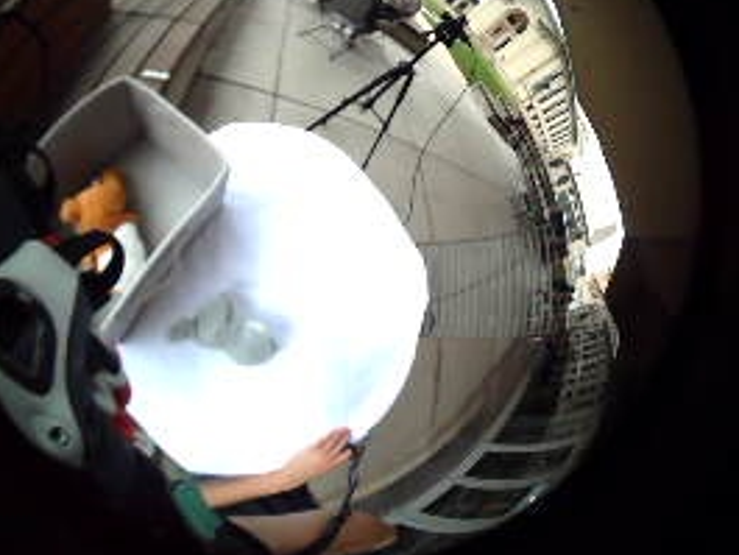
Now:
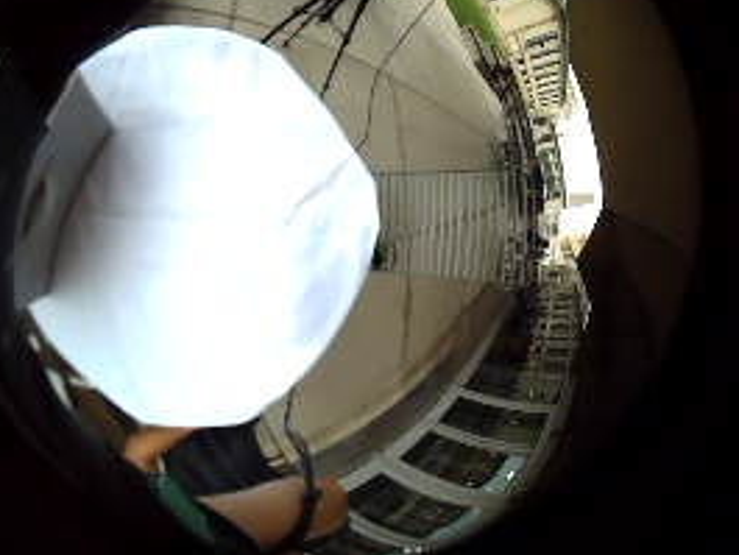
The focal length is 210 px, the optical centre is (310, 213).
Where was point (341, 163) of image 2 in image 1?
[397, 243]
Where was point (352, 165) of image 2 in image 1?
[404, 243]
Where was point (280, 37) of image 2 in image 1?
[322, 117]
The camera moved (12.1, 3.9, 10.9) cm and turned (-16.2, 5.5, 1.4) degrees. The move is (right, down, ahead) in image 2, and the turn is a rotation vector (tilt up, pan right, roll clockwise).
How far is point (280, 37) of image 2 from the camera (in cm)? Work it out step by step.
In image 1: (322, 117)
Lens distortion: too large to triangulate
Estimated depth ~ 101.9 cm
